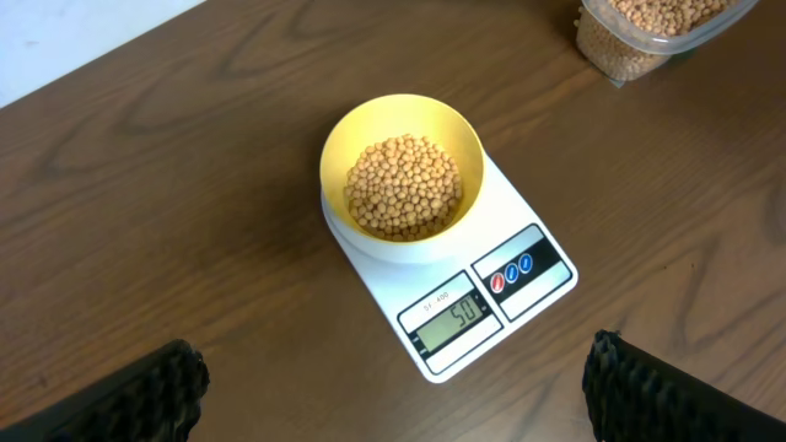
To grab the white scale at (457,301), do I steer left or right? Answer: right
Does the bowl at (399,114) lie closer than 10 centimetres to the tips of the claw? Reply YES or NO. Answer: NO
